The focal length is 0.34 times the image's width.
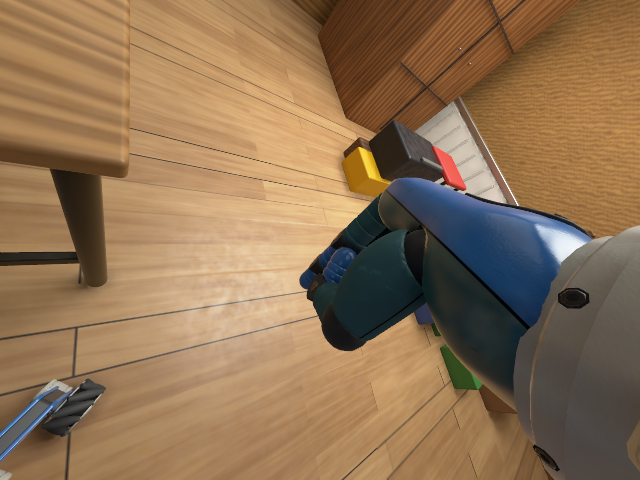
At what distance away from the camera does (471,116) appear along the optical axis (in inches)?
106.35

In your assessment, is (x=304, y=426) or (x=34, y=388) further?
(x=304, y=426)

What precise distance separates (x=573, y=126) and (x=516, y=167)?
0.477 metres

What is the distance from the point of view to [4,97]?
0.264m

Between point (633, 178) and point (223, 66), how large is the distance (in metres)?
3.176

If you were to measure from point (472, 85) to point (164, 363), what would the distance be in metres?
3.332

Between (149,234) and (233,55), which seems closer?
(149,234)

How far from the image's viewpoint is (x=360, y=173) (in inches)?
74.21

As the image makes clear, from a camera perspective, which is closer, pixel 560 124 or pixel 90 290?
pixel 90 290

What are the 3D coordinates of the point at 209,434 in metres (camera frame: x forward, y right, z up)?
(0.835, -0.388, -0.683)

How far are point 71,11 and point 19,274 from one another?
0.777m

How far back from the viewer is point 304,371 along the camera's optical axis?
113.7cm

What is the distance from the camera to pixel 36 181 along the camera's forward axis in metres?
0.810

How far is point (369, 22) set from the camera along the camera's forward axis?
2.232 m

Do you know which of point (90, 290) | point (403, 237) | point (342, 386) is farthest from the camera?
point (342, 386)

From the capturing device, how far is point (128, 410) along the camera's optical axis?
738 millimetres

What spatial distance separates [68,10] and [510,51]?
10.181 feet

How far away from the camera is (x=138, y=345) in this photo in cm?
81.0

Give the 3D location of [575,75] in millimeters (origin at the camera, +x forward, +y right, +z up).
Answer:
(2090, 2247, 1447)

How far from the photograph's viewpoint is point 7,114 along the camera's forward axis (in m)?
0.260

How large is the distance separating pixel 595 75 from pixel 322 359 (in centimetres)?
315.3

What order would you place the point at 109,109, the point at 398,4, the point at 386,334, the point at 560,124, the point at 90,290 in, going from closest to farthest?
the point at 109,109 → the point at 90,290 → the point at 386,334 → the point at 398,4 → the point at 560,124

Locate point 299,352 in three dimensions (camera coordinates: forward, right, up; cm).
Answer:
(115.9, -10.0, -54.9)
